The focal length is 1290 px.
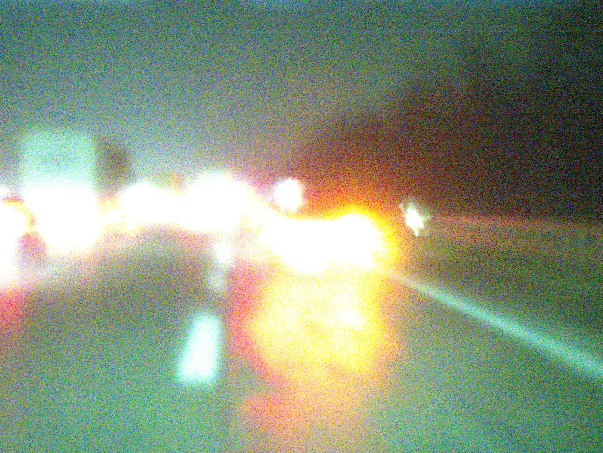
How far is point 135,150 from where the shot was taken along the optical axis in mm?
23902

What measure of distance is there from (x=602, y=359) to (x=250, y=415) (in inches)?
199

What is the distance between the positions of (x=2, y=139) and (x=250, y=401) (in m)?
14.8

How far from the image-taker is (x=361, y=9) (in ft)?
77.6

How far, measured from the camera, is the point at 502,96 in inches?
946

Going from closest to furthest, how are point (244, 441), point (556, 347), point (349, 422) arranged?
point (244, 441) → point (349, 422) → point (556, 347)

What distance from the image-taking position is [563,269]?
24110 millimetres

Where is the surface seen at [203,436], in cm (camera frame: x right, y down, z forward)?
(-64, 137, 847)

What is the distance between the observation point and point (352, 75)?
23865mm

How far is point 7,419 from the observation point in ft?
29.3

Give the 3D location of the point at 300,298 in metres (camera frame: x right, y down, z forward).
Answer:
(-0.01, 1.34, 24.14)

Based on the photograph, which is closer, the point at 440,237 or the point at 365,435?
the point at 365,435

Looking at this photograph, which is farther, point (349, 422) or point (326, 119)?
point (326, 119)

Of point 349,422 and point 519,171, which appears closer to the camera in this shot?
point 349,422

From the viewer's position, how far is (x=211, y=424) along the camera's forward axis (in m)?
9.02

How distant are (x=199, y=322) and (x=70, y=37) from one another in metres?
9.01

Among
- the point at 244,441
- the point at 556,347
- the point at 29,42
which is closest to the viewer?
the point at 244,441

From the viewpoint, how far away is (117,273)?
23.9 metres

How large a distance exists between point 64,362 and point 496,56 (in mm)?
13770

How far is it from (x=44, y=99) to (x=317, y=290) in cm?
616

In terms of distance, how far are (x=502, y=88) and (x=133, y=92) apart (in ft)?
22.5

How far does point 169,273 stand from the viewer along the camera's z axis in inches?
941

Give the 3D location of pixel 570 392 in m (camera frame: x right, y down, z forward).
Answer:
(2.23, 1.36, 10.73)
